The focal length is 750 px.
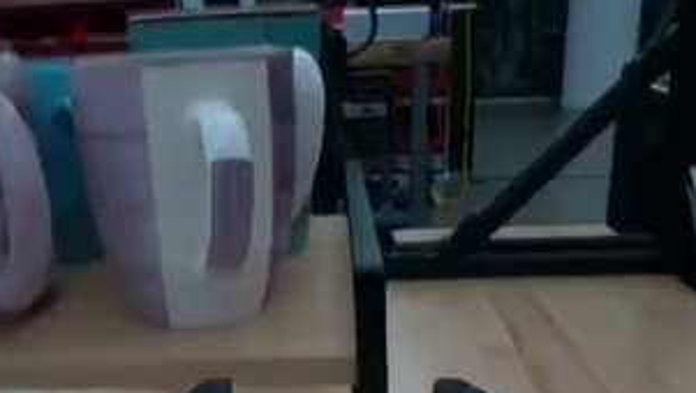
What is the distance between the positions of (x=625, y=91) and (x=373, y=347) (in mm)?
576

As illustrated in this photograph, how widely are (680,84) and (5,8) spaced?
4.451m

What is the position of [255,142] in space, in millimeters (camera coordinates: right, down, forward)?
(-33, -19, 268)

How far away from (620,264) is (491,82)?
4639 mm

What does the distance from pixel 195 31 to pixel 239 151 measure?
119 mm

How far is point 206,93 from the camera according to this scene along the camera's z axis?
25.7cm

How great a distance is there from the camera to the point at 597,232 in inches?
36.09

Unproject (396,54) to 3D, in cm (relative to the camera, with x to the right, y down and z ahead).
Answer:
(16.4, -49.8, 277.8)

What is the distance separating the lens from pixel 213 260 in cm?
25.0

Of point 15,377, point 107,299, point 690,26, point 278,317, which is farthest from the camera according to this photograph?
point 690,26

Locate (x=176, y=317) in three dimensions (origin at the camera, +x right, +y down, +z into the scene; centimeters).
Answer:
(-6.7, 4.8, 28.6)

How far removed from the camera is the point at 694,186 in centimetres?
75.7

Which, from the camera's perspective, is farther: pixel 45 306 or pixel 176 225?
pixel 45 306

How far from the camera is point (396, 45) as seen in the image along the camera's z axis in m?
2.777

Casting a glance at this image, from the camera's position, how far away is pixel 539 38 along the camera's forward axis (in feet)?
17.243

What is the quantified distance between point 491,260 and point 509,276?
0.025 meters

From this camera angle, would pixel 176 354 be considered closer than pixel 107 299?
Yes

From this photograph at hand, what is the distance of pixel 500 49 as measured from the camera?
524.5cm

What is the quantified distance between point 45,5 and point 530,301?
4361 millimetres

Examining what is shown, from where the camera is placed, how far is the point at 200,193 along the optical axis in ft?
0.859

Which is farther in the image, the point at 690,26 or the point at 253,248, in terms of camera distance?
the point at 690,26

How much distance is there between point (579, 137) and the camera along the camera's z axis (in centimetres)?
76.0

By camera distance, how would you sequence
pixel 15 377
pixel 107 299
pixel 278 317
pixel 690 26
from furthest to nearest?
pixel 690 26
pixel 107 299
pixel 278 317
pixel 15 377
